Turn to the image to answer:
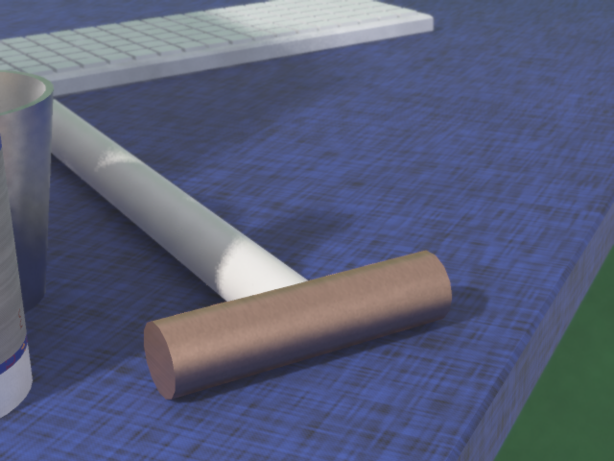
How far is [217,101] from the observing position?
0.71m

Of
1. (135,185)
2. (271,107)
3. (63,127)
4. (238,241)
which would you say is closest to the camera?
(238,241)

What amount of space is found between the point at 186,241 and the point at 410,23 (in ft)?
1.55

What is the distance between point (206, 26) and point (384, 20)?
13.8 centimetres

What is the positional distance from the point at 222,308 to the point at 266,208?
0.537 ft

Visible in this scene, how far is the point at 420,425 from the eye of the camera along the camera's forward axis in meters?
0.35

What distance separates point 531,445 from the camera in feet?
4.03

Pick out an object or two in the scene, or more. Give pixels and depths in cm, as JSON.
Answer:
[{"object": "hammer", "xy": [242, 269], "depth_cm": 41.2}]

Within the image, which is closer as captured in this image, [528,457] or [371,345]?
[371,345]

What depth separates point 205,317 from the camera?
369mm

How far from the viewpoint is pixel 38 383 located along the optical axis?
38.3 cm

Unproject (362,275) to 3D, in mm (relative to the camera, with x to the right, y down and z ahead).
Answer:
(20, 16, 397)

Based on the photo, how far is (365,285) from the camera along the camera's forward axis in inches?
15.49

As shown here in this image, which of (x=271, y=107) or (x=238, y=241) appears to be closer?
(x=238, y=241)

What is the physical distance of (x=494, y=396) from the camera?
1.221 feet

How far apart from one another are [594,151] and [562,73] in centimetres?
17.0

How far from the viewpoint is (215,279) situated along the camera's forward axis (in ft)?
1.40

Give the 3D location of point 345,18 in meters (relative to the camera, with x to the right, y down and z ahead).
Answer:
(0.030, -0.164, 0.862)
